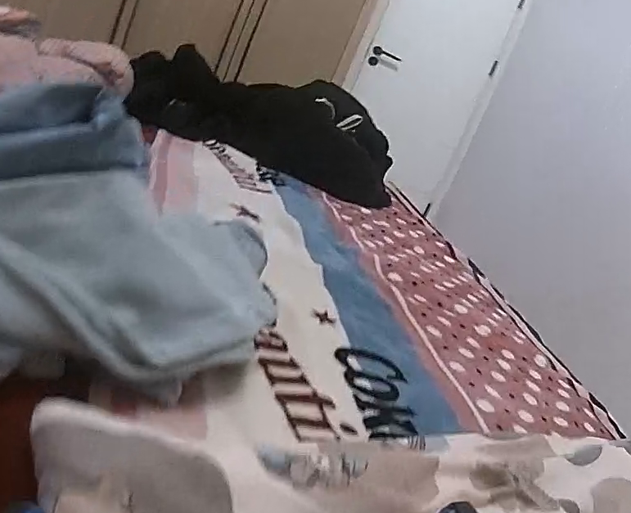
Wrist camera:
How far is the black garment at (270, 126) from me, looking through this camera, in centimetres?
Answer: 96.8
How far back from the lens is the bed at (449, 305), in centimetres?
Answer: 64.9
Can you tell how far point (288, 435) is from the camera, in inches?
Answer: 11.9
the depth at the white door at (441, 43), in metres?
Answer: 2.631
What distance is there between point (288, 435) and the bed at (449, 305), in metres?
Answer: 0.401
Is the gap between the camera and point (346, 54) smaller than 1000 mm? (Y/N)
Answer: N.
